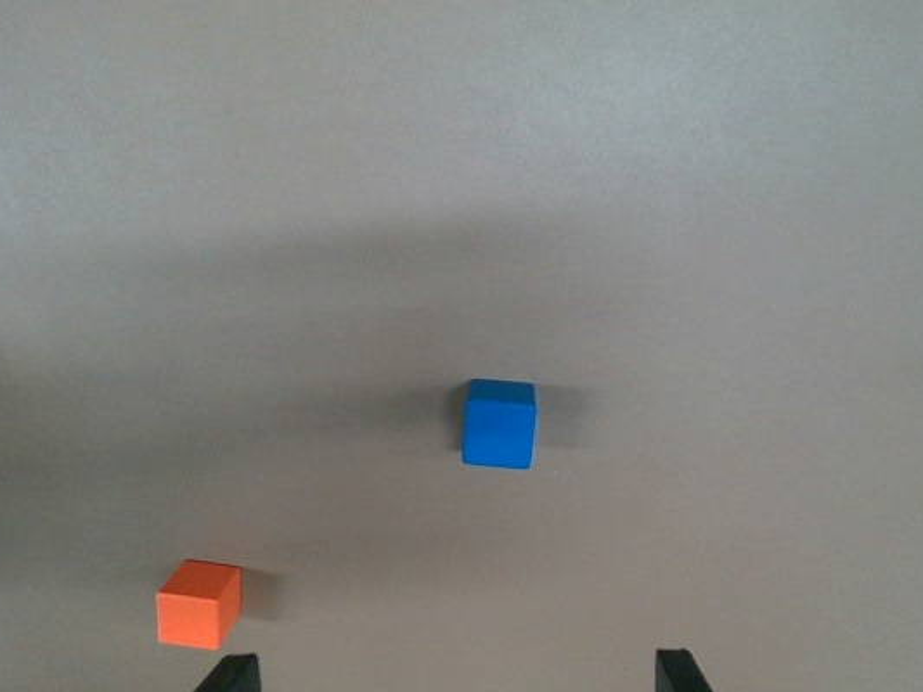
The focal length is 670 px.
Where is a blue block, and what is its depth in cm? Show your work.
Location: (501, 407)
Edges: (496, 465), (502, 380)
Span in pixels = sqrt((502 - 496)^2 + (465 - 380)^2) = 85 px
Actual span: about 6.3 cm
Distance = focal length * actual span / span in pixels = 670 * 6.3 / 85 = 49.7 cm
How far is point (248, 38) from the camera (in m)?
0.431
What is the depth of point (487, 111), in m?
0.443
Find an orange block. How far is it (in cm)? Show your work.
Location: (200, 597)
Edges: (156, 599), (239, 609)
Span in pixels = sqrt((239 - 156)^2 + (609 - 599)^2) = 84 px
Actual span: about 6.5 cm
Distance = focal length * actual span / span in pixels = 670 * 6.5 / 84 = 51.8 cm
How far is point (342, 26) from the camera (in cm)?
42.7
